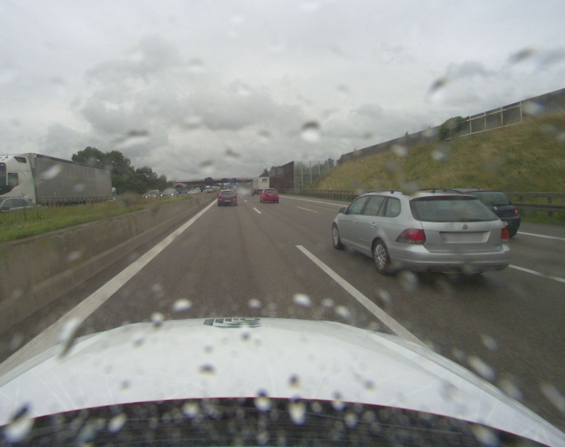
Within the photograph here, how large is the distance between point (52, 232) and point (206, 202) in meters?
29.1

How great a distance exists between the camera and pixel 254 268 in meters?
6.66

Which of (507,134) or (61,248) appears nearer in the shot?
(61,248)

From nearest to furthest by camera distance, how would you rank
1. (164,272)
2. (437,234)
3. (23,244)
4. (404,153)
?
(23,244) < (437,234) < (164,272) < (404,153)

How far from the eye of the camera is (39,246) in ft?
14.4

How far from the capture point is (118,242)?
7543mm

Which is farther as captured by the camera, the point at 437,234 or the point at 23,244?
the point at 437,234

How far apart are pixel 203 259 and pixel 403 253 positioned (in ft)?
12.9

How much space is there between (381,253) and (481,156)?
28259 mm

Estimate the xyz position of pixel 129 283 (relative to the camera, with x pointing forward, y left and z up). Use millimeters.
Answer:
(5500, 2526, -969)

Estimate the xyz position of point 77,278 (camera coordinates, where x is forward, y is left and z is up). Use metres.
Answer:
(5.30, 3.33, -0.90)

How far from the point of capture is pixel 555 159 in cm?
2276

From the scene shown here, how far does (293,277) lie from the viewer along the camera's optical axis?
6054mm

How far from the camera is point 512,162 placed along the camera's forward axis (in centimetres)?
2613

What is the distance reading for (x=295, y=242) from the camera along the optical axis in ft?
32.7

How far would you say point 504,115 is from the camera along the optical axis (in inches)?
1339

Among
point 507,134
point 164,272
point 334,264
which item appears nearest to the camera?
point 164,272

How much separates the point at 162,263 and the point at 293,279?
2.85 metres

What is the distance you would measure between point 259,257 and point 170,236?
4.46m

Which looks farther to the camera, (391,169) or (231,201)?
(391,169)

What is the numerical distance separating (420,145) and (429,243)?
47294 mm

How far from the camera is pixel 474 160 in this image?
30.7 metres

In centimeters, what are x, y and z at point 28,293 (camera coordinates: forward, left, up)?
(395, 314, -87)
